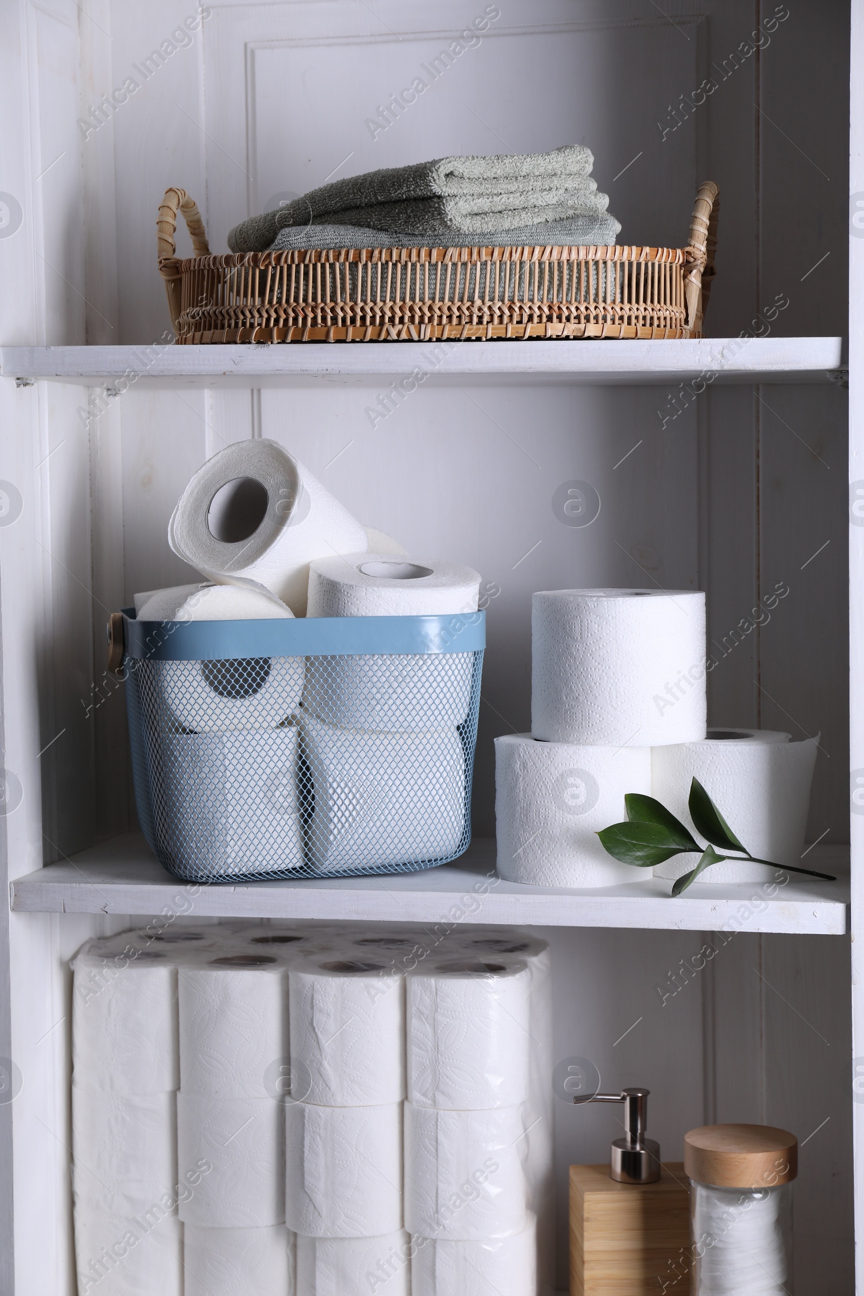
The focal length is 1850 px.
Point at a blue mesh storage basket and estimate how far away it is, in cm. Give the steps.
Pixel: (304, 742)
Edge pixels: (131, 747), (476, 736)
Apparent size = √((476 - 131)² + (747 - 736)²) = 345 px
Actual size ≈ 21.0 cm
Distance = focal length · actual size / apparent size = 1850 · 21.0 / 345 = 112.6 cm
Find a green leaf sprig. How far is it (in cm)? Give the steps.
Pixel: (675, 839)
Edge pixels: (598, 834), (836, 880)
Apparent size = √((836 - 598)² + (880 - 834)²) = 242 px
Actual size ≈ 14.6 cm
Distance = focal length · actual size / apparent size = 1850 · 14.6 / 242 = 111.6 cm
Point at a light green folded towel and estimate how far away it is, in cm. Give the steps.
Pixel: (443, 198)
Edge pixels: (228, 235), (593, 180)
Apparent size = √((593 - 228)² + (235 - 180)²) = 369 px
Actual size ≈ 22.0 cm
Distance = focal length · actual size / apparent size = 1850 · 22.0 / 369 = 110.3 cm
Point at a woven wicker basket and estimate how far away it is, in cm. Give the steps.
Pixel: (437, 289)
Edge pixels: (169, 289), (709, 289)
Apparent size = 709 - 169 = 540 px
Actual size ≈ 32.4 cm
Distance = focal length · actual size / apparent size = 1850 · 32.4 / 540 = 111.0 cm
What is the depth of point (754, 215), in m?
1.24
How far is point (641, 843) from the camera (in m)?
1.10
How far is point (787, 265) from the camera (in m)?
1.24
